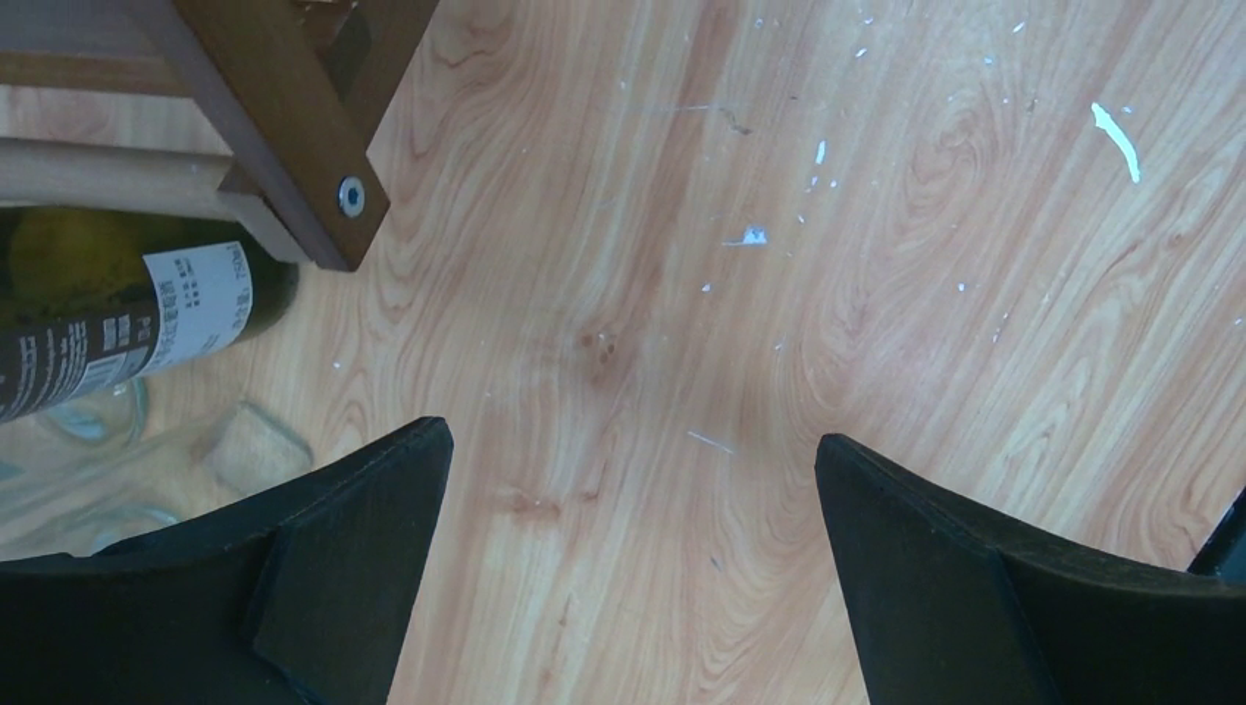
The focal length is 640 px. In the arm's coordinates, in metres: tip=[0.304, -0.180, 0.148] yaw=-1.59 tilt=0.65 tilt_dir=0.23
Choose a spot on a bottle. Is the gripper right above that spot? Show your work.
Bottle: at (135, 290)
Spot straight below the gripper: (692, 328)
Gap right in the picture ≈ -0.180 m
Gap up in the picture ≈ 0.022 m
Picture right, in the arm's axes = (cos(yaw), sin(yaw)) = (cos(-1.59), sin(-1.59)) = (-0.019, -1.000)
Picture up, in the arm's axes = (-sin(yaw), cos(yaw)) = (1.000, -0.019)
Move = gap right * picture right + gap up * picture up = -0.180 * (-0.019, -1.000) + 0.022 * (1.000, -0.019) = (0.025, 0.180) m
Target = tip + move = (0.304, -0.180) + (0.025, 0.180) = (0.329, 0.000) m
Length of the move = sqrt(0.025^2 + 0.180^2) = 0.182 m
Lined up (within 0.02 m)? 0.182 >= 0.02, so no
